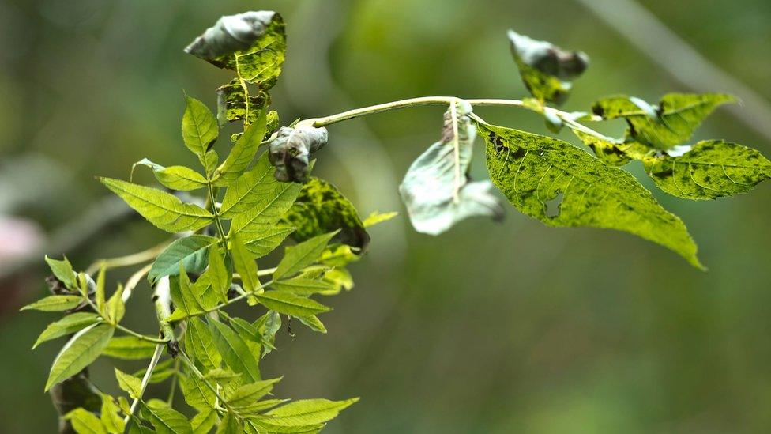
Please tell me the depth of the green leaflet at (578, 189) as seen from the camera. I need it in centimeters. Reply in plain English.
About 38.1 centimetres.
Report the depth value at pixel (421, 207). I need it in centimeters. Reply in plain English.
Depth: 36.5 centimetres.
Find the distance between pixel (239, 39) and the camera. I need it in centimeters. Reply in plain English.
I'd say 35.6 centimetres.
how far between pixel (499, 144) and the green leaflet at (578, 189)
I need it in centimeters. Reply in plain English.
Looks like 2.8 centimetres.
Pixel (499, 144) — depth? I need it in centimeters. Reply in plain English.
Estimated at 38.5 centimetres.
